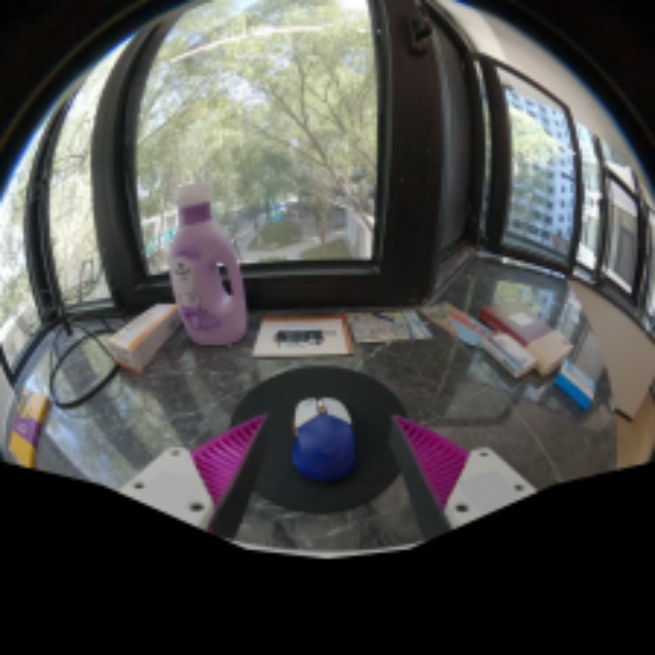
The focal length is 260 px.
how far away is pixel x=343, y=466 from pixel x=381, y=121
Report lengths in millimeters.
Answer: Approximately 531 mm.
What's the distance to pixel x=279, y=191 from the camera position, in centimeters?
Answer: Around 44.0 cm.
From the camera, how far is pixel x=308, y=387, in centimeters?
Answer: Looks like 34.5 cm.
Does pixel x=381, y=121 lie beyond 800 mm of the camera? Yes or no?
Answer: No.
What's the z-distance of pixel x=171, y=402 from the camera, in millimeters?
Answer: Maybe 305 mm.
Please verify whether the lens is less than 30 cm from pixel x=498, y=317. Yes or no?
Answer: No.
